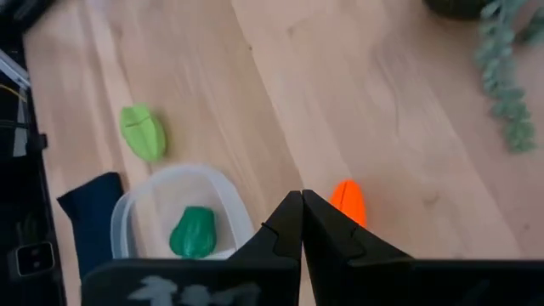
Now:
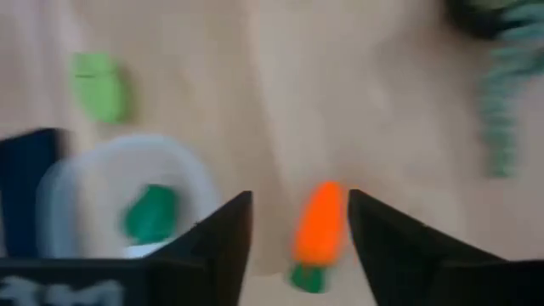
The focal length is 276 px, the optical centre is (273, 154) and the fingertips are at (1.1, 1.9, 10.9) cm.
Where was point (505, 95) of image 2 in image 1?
[505, 68]
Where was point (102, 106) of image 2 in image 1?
[146, 147]
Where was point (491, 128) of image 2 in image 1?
[499, 104]
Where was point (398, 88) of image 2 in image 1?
[396, 86]
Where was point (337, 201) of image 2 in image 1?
[359, 196]
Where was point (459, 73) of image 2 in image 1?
[454, 58]
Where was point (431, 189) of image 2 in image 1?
[449, 174]
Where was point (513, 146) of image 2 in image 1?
[530, 117]
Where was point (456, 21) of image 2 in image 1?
[437, 12]
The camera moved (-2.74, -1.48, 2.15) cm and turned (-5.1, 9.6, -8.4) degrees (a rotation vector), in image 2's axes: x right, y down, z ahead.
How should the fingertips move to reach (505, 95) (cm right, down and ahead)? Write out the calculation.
Same point in image 1: (505, 68)
Lens distortion: small
Without the rotation = (505, 68) rotated by (5.1, -9.6, 8.4) degrees = (450, 81)
Disparity in x = 450 - 505 = -55 px
Pixels from centre = 450 - 273 = 177 px
Depth = (focal length * move right - pixels from centre * move ahead) / disparity = (276 * (-2.74) - 177 * 2.15) / (-55) = (-756.24 - 380.55) / (-55) = -1136.79 / (-55) = 20.7 cm
Right of the camera ≈ 17.6 cm
Down from the camera ≈ -4.5 cm
From the fingertips = (right, down, depth) - fingertips = (17.6, -4.5, 20.7) - (1.1, 1.9, 10.9) = (16.5, -6.4, 9.8) cm
Between the fingers? no
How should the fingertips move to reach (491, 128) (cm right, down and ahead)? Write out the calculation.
Same point in image 1: (499, 104)
Lens distortion: small
Without the rotation = (499, 104) rotated by (5.1, -9.6, 8.4) degrees = (439, 113)
Disparity in x = 439 - 491 = -52 px
Pixels from centre = 439 - 273 = 166 px
Depth = (focal length * move right - pixels from centre * move ahead) / disparity = (276 * (-2.74) - 166 * 2.15) / (-52) = (-756.24 - 356.9) / (-52) = -1113.14 / (-52) = 21.4 cm
Right of the camera ≈ 17.2 cm
Down from the camera ≈ -2.0 cm
From the fingertips = (right, down, depth) - fingertips = (17.2, -2.0, 21.4) - (1.1, 1.9, 10.9) = (16.1, -3.9, 10.5) cm
Between the fingers? no
